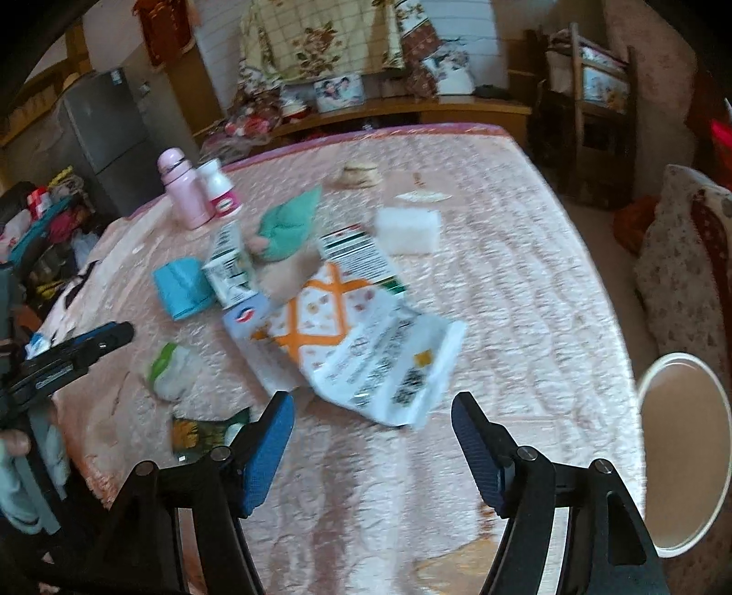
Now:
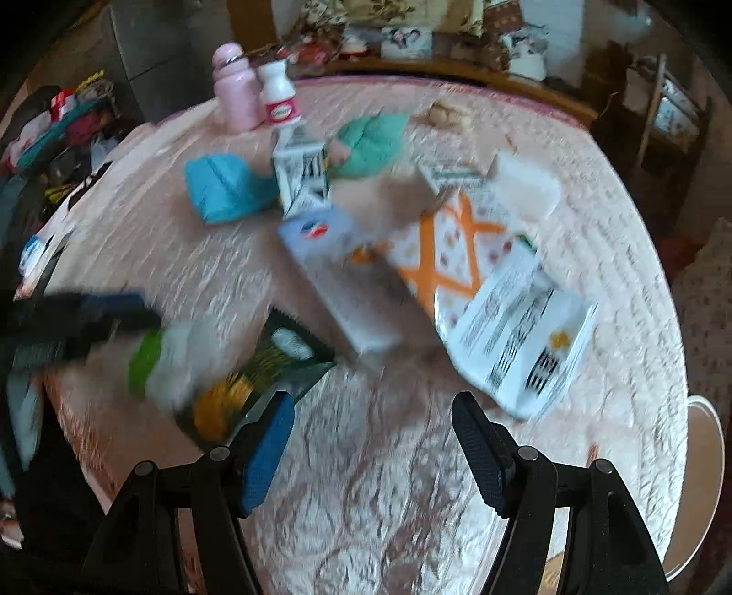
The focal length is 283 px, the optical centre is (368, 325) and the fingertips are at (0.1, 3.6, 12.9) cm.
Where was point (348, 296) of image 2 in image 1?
[264, 360]
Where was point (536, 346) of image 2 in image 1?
[403, 367]
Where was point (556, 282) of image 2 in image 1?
[419, 311]
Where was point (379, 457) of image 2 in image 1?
[297, 467]
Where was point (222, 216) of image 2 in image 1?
[185, 313]
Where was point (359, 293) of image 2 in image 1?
[270, 357]
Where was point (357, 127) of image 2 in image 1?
[270, 219]
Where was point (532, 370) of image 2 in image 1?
[398, 387]
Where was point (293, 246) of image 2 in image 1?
[231, 330]
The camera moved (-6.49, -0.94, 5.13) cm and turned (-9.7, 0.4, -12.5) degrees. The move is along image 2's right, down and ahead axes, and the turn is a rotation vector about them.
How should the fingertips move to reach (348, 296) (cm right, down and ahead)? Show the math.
In image 1: (264, 360)
Lens distortion: too large to triangulate
Estimated depth ≈ 13.9 cm
Right of the camera = (x - centre x) × depth / focal length = (348 - 368) × 13.9 / 283 = -1.0 cm
Down from the camera = (y - centre y) × depth / focal length = (296 - 325) × 13.9 / 283 = -1.4 cm
Offset = (right, down, depth) - fingertips = (-1.0, -1.4, 13.9) - (0.1, 3.6, 12.9) = (-1.1, -5.0, 1.0) cm
Between the fingers? no
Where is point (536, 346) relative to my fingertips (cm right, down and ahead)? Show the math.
In image 1: (403, 367)
Lens distortion: too large to triangulate
Estimated depth ≈ 11.8 cm
Right of the camera ≈ 8.1 cm
Down from the camera ≈ 1.0 cm
Offset = (right, down, depth) - fingertips = (8.1, 1.0, 11.8) - (0.1, 3.6, 12.9) = (8.0, -2.6, -1.1) cm
Between the fingers? no
